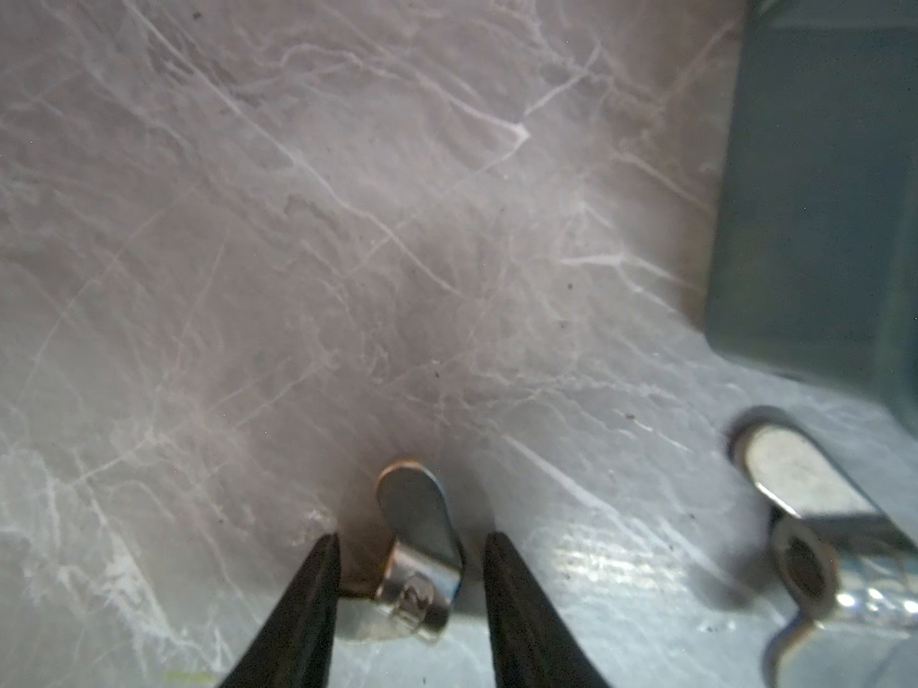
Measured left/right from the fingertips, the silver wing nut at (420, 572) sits 0.3 cm to the right.
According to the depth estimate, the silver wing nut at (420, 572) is 8.9 cm from the camera.
